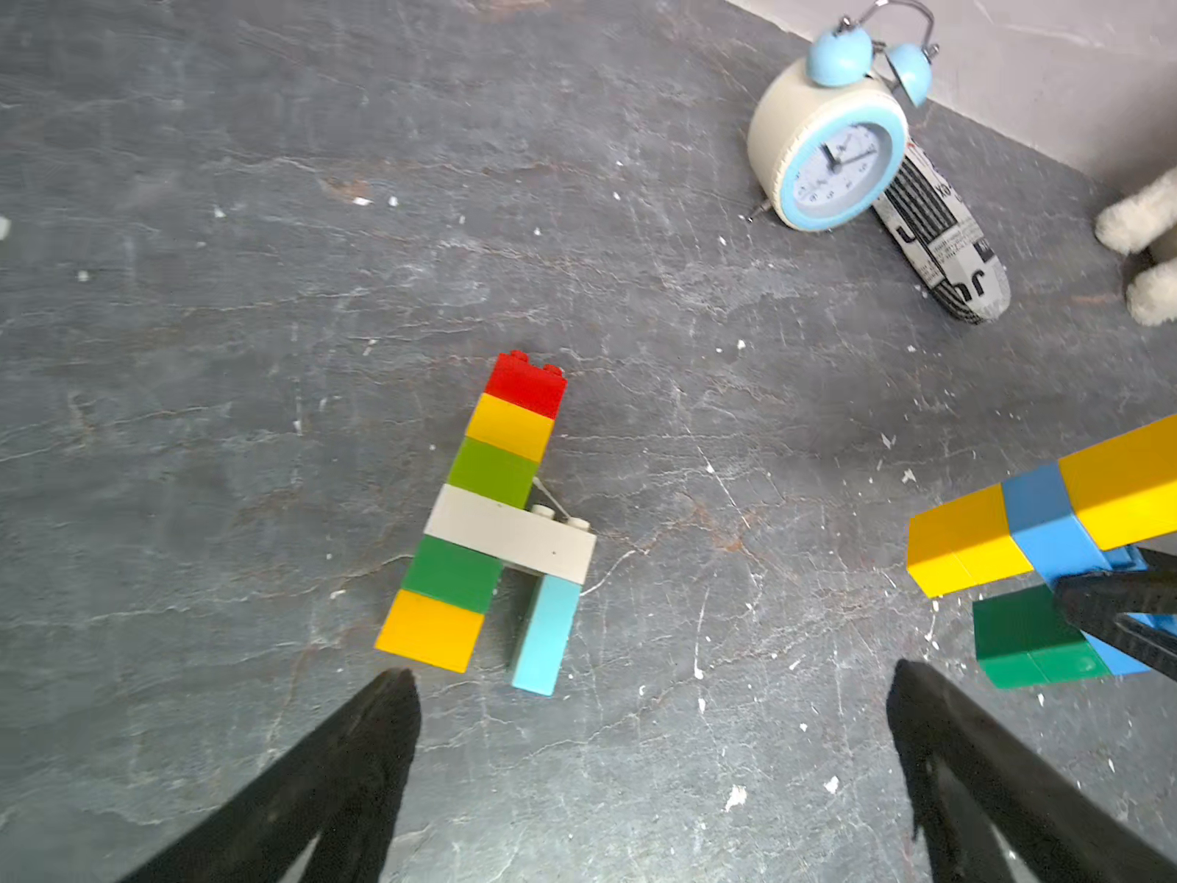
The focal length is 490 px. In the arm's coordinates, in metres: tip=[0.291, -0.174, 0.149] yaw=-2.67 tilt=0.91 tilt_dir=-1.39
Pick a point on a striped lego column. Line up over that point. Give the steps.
Striped lego column: pixel (485, 527)
Going straight down, the gripper lands at: (561, 670)
Offset right in the image ≈ -0.034 m
Offset up in the image ≈ 0.049 m
Image right, in the arm's axes = (cos(yaw), sin(yaw)) = (cos(-2.67), sin(-2.67)) = (-0.891, -0.454)
Image up, in the arm's axes = (-sin(yaw), cos(yaw)) = (0.454, -0.891)
Move = offset right * image right + offset up * image up = -0.034 * (-0.891, -0.454) + 0.049 * (0.454, -0.891) = (0.053, -0.028) m
Goal = tip + move = (0.291, -0.174) + (0.053, -0.028) = (0.344, -0.202) m
Length of the move = sqrt(0.053^2 + (-0.028)^2) = 0.060 m
Lined up before the move (within 0.02 m)? 0.060 >= 0.02, so no
